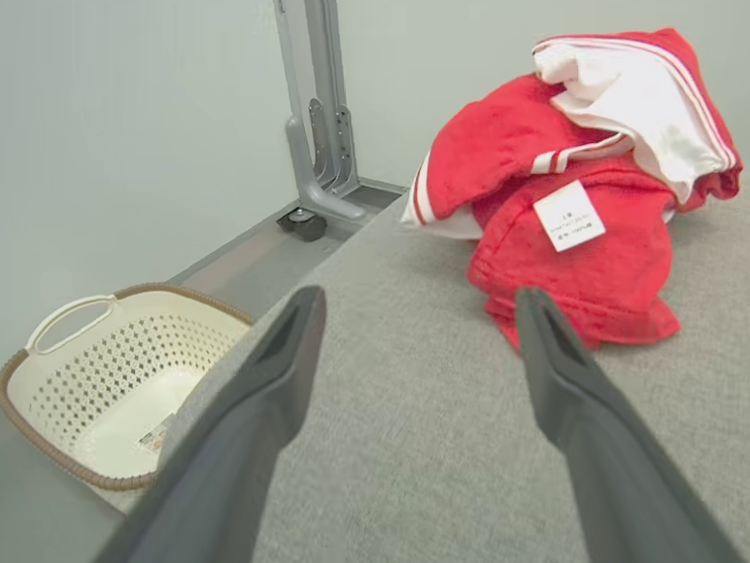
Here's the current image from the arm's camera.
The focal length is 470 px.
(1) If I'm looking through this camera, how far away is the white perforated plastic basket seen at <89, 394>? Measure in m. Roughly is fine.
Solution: around 0.66 m
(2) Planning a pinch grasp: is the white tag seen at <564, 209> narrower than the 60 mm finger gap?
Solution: yes
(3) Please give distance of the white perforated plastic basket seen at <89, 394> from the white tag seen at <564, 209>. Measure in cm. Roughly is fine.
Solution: around 71 cm
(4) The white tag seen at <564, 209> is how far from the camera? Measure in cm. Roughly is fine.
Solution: around 24 cm
